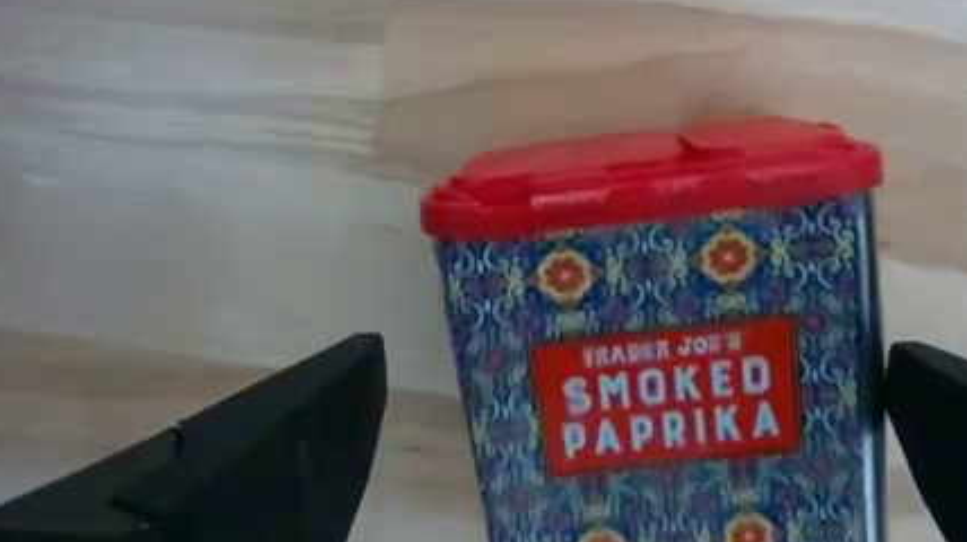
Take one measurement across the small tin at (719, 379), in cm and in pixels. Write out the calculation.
True span ≈ 6.1 cm
Endpoints: (460, 385), (880, 376)
Apparent span = √((880 - 460)² + (385 - 376)²) = 420 px
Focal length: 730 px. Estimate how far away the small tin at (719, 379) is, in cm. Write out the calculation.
Distance = focal length × true span / apparent span = 730 × 6.1 / 420 = 10.6 cm
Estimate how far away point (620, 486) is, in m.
0.110
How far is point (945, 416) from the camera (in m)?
0.092
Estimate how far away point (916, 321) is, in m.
0.149
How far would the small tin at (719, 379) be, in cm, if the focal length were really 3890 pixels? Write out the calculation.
Distance = focal length × true span / apparent span = 3890 × 6.1 / 420 = 56.5 cm
